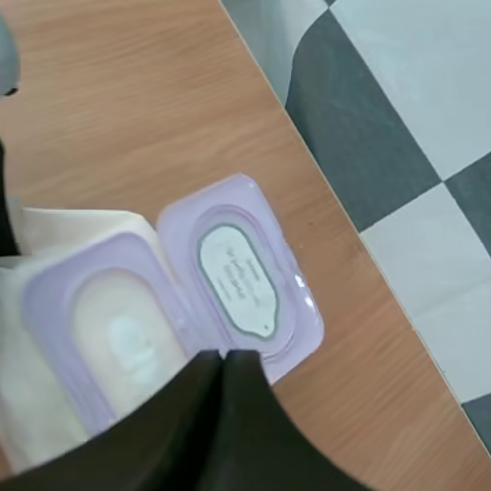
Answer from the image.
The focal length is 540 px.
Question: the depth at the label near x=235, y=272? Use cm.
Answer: about 29.9 centimeters

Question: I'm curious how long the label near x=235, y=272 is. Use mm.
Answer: about 68 millimeters

